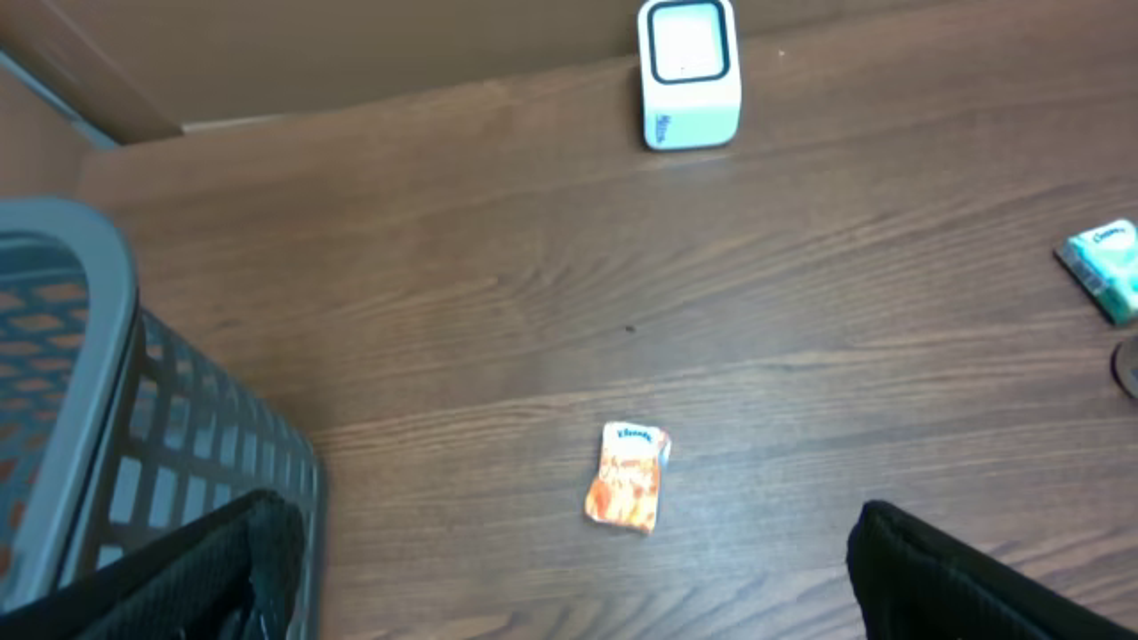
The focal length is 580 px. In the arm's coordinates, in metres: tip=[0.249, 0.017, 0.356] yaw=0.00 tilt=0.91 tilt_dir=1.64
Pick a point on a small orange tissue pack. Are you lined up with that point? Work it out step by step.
Small orange tissue pack: pixel (626, 479)
Where the gripper would land, going straight down: (613, 584)
Offset right in the picture ≈ 0.012 m
Offset up in the picture ≈ 0.070 m
Picture right, in the arm's axes = (cos(yaw), sin(yaw)) = (cos(0.00), sin(0.00)) = (1.000, 0.000)
Picture up, in the arm's axes = (-sin(yaw), cos(yaw)) = (0.000, 1.000)
Move = offset right × picture right + offset up × picture up = 0.012 × (1.000, 0.000) + 0.070 × (0.000, 1.000) = (0.012, 0.070) m
Goal = tip + move = (0.249, 0.017) + (0.012, 0.070) = (0.261, 0.087) m
Length of the move = √(0.012² + 0.070²) = 0.071 m
Lined up (within 0.02 m)? 0.071 ≥ 0.02, so no
